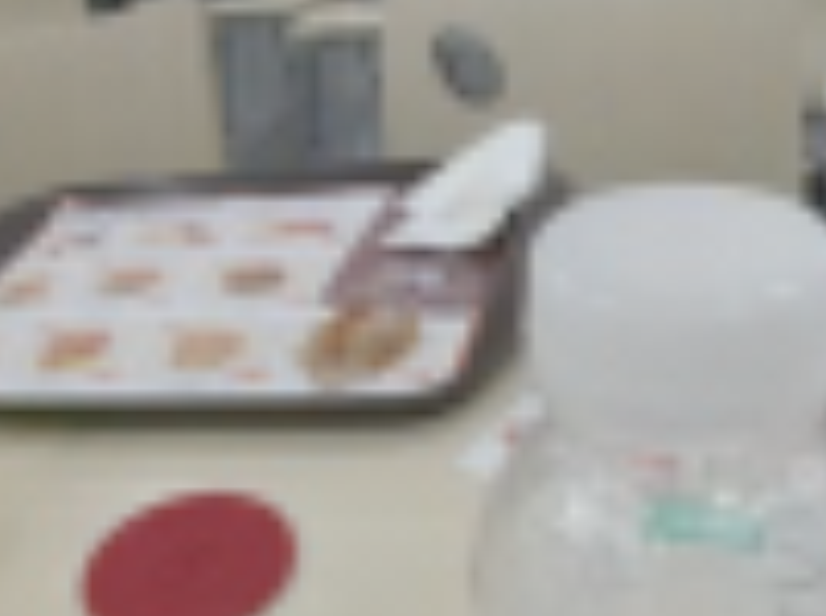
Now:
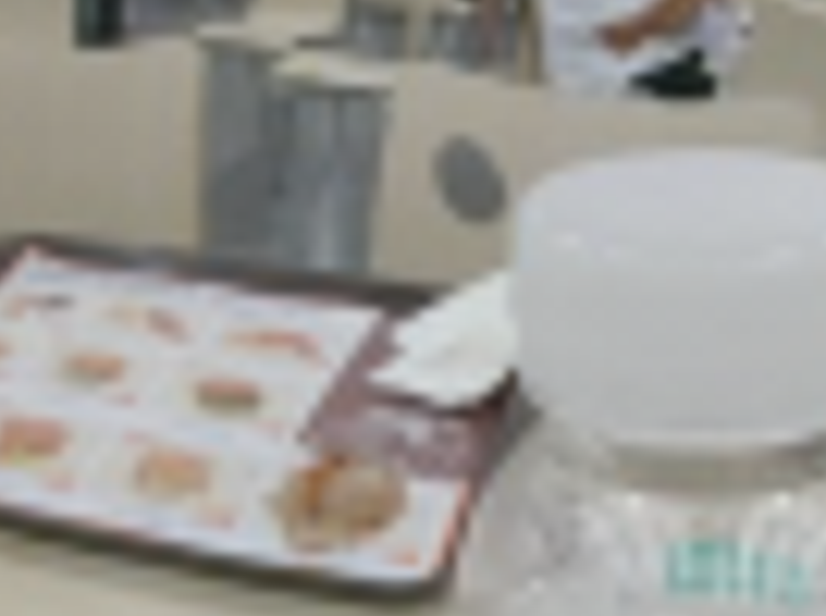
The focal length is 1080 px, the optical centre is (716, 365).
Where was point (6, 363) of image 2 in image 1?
[49, 294]
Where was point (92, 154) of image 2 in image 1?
[112, 111]
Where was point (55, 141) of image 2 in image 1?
[76, 107]
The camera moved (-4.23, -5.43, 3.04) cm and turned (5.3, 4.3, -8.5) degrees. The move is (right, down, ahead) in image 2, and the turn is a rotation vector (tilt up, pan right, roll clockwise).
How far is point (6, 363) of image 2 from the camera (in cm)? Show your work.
Same point in image 1: (49, 294)
Lens distortion: too large to triangulate
Estimated depth ≈ 51.0 cm
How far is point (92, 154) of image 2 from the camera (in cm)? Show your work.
Same point in image 1: (112, 111)
Lens distortion: too large to triangulate
Estimated depth ≈ 77.5 cm
